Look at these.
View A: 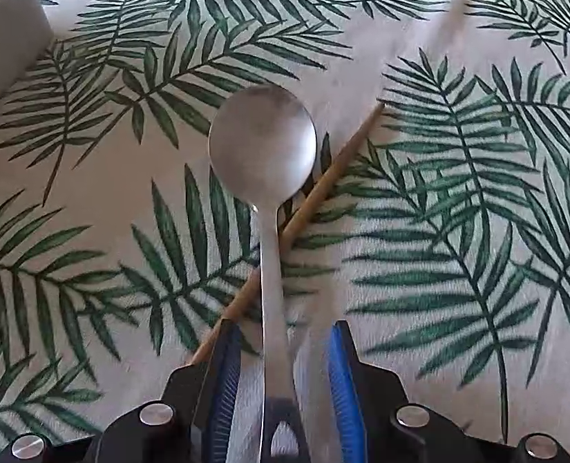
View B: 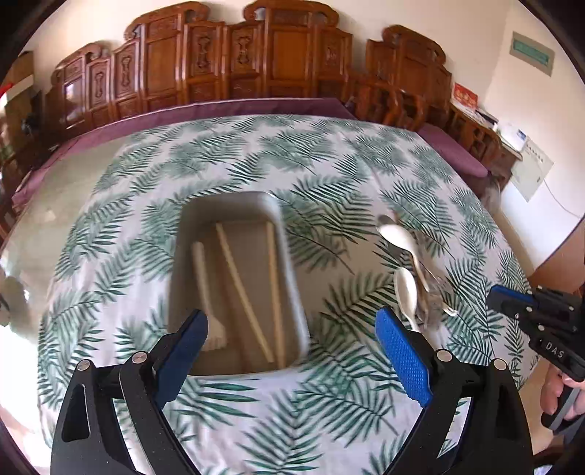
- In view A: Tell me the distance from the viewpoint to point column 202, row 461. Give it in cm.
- 7.1 cm
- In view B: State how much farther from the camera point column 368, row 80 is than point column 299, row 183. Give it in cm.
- 40.6 cm
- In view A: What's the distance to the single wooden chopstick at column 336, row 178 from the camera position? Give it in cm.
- 16.9 cm
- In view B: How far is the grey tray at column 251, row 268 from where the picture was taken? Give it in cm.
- 26.9 cm
